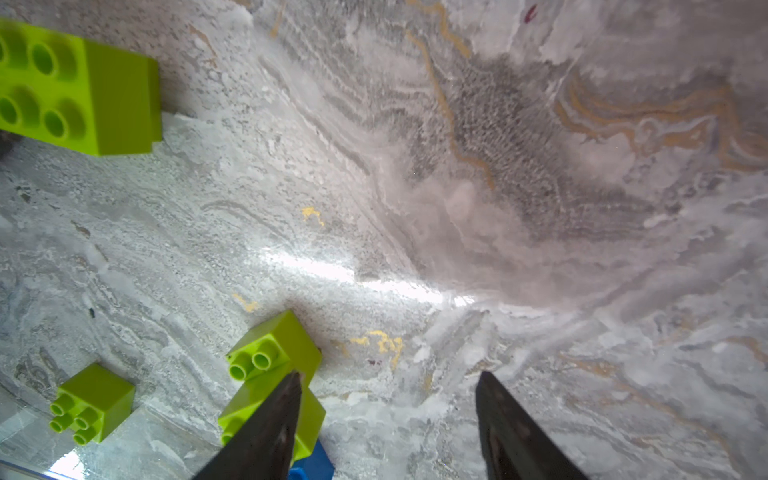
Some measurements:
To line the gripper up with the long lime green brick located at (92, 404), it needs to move 178 mm left.
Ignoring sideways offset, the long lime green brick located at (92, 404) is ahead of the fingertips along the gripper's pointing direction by 39 mm.
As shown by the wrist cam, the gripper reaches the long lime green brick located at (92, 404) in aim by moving down.
